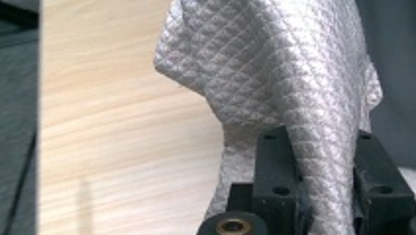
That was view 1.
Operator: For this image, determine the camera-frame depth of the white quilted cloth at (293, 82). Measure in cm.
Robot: 8.9 centimeters
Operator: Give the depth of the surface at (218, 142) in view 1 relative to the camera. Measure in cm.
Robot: 29.9 centimeters
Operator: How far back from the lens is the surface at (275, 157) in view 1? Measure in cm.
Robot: 9.4 centimeters
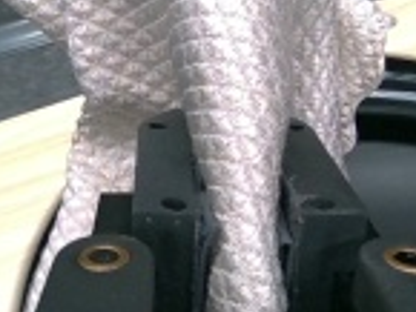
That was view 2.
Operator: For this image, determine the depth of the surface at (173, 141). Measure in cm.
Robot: 10.1 centimeters
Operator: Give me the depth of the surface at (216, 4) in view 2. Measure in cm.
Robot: 9.1 centimeters
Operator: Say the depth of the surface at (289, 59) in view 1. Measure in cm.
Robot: 9.0 centimeters
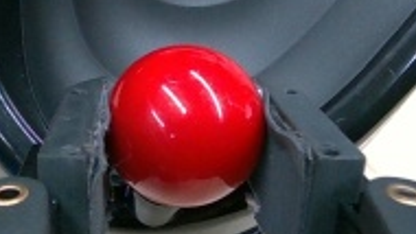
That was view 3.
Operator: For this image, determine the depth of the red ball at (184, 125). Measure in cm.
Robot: 8.3 centimeters
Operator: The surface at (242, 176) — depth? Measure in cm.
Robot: 9.2 centimeters
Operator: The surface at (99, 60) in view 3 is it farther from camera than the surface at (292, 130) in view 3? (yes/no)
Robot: yes
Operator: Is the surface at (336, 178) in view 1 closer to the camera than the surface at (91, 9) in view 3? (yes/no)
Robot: yes
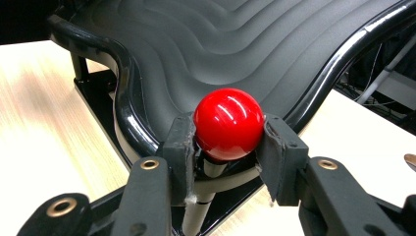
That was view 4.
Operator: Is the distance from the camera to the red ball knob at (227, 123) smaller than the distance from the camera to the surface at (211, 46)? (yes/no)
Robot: yes
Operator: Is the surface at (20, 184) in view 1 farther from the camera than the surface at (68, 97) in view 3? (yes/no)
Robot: yes
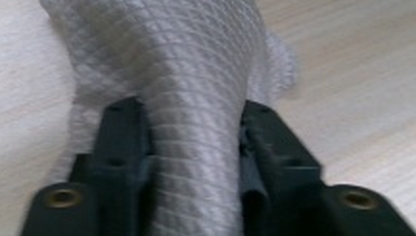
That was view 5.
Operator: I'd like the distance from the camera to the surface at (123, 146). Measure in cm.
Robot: 7.7 centimeters
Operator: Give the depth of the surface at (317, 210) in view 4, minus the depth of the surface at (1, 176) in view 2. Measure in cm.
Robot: -31.5 centimeters
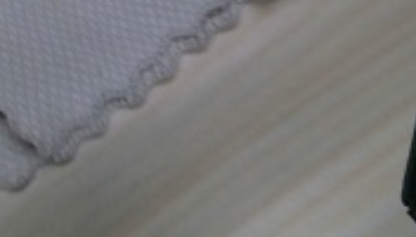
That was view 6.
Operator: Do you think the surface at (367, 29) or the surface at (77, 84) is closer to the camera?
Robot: the surface at (77, 84)
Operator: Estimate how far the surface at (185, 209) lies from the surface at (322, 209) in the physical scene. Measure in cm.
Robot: 4.1 centimeters
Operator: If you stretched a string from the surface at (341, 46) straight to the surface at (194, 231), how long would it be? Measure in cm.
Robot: 7.7 centimeters
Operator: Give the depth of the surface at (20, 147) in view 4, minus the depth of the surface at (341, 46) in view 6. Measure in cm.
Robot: 4.4 centimeters
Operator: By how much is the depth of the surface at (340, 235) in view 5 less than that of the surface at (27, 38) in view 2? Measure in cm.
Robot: 116.7 centimeters
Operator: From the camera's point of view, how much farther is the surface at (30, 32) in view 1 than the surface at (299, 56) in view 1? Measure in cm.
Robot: 126.7 centimeters
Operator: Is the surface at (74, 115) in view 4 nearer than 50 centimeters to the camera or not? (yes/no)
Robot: yes
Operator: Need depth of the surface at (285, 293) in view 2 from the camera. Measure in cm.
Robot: 8.5 centimeters
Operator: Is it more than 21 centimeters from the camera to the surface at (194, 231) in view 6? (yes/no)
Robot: no
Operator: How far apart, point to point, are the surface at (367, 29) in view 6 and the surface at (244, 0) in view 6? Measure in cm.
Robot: 4.2 centimeters
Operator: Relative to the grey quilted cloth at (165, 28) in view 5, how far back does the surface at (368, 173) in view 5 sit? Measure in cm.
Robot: 3.6 centimeters
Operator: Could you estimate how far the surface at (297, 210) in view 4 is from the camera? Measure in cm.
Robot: 23.1 centimeters
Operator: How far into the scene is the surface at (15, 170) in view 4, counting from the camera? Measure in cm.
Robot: 20.4 centimeters
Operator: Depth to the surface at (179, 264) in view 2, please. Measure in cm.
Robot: 8.2 centimeters
